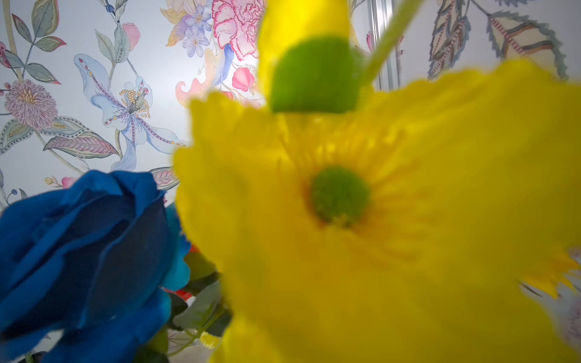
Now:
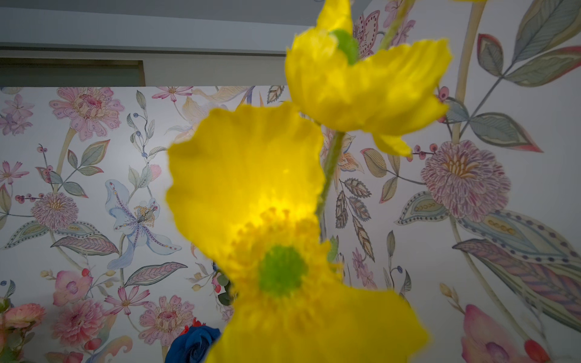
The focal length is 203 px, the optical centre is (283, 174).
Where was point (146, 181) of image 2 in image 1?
[123, 51]
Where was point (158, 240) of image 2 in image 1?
[160, 136]
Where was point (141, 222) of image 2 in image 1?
[134, 112]
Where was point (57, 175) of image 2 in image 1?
[14, 55]
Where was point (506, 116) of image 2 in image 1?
out of view
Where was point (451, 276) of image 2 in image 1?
out of view
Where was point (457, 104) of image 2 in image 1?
out of view
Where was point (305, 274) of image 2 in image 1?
moved
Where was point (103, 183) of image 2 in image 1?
[71, 61]
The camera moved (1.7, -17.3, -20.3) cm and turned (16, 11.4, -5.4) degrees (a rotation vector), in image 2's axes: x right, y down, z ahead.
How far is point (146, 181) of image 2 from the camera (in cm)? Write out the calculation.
Match in image 1: (123, 51)
Lens distortion: small, but non-square pixels can throw off triangulation
Depth ≈ 59.6 cm
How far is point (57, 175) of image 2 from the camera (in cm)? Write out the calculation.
Match in image 1: (14, 55)
Lens distortion: small, but non-square pixels can throw off triangulation
Depth ≈ 54.7 cm
